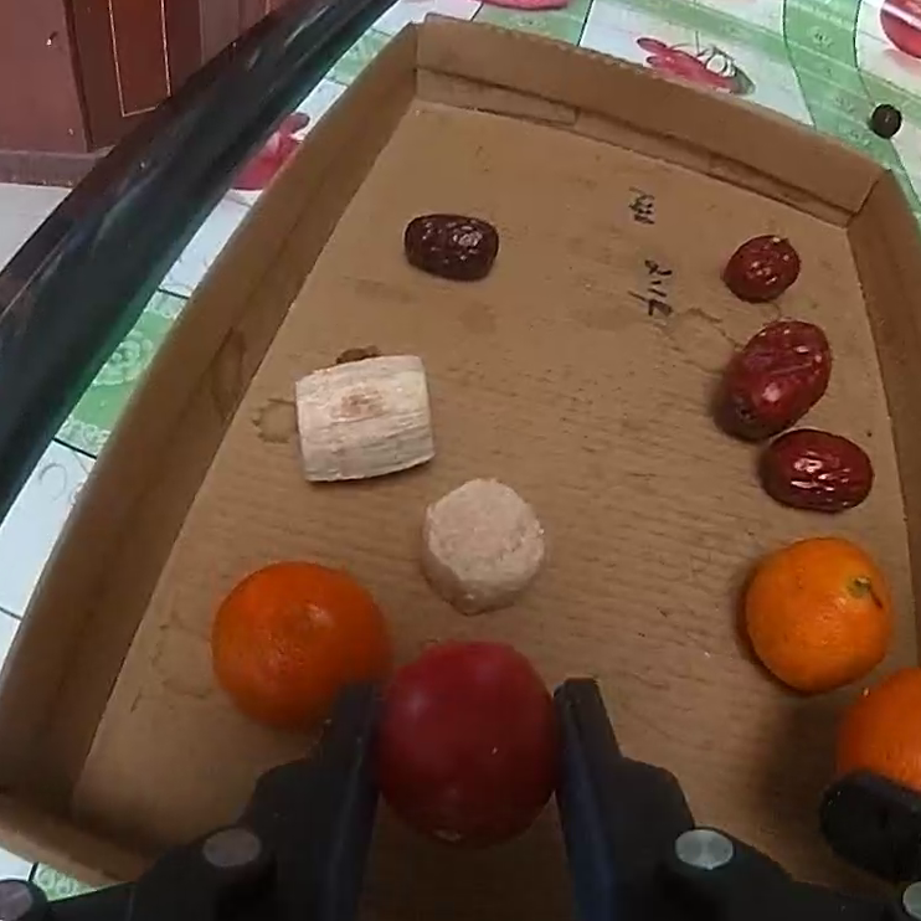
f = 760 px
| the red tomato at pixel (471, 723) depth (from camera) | 10 cm |
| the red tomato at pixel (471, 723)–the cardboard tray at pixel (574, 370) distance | 13 cm |
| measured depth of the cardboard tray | 21 cm |
